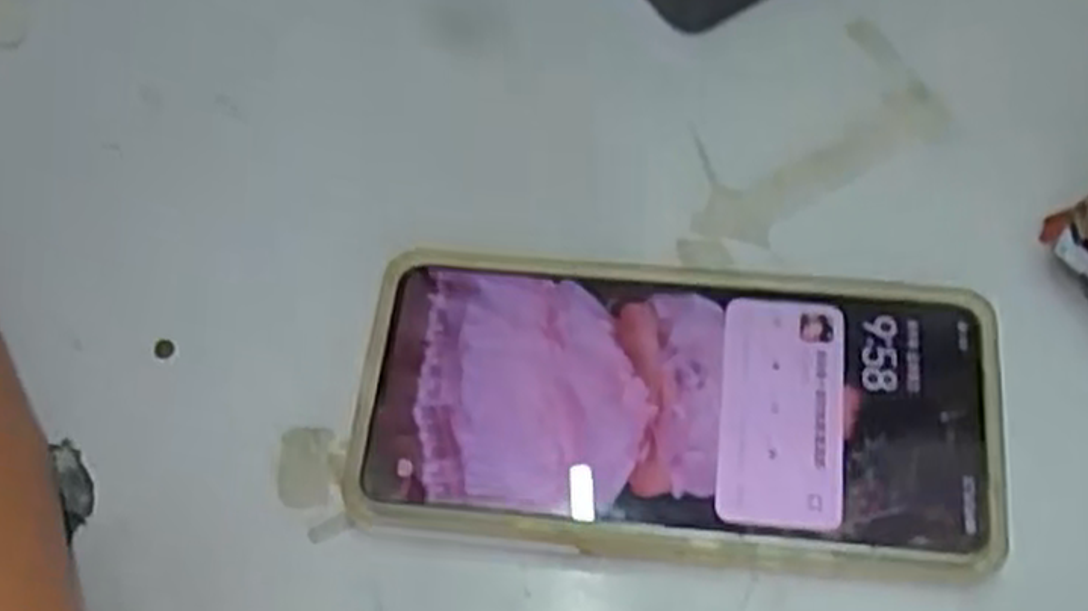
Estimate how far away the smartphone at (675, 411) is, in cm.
31.2
